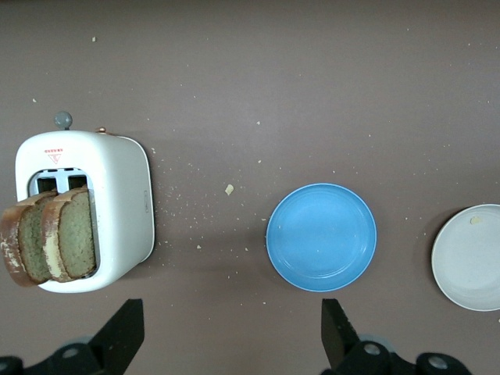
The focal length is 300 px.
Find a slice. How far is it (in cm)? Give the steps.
Location: (19, 226)
Edge pixels: (22, 285), (29, 198)
Apparent size = sqrt((29 - 22)^2 + (285 - 198)^2) = 87 px
Real size ≈ 10.1 cm
Depth = focal length * real size / apparent size = 300 * 10.1 / 87 = 34.8 cm
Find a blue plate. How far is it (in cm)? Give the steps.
Location: (322, 230)
Edge pixels: (266, 237), (376, 237)
Apparent size = 376 - 266 = 110 px
Real size ≈ 19.6 cm
Depth = focal length * real size / apparent size = 300 * 19.6 / 110 = 53.5 cm
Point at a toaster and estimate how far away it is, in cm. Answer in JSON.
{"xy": [66, 159], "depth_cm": 39.3}
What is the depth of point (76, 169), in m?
0.398
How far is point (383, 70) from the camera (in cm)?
54.1
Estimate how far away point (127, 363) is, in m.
0.133
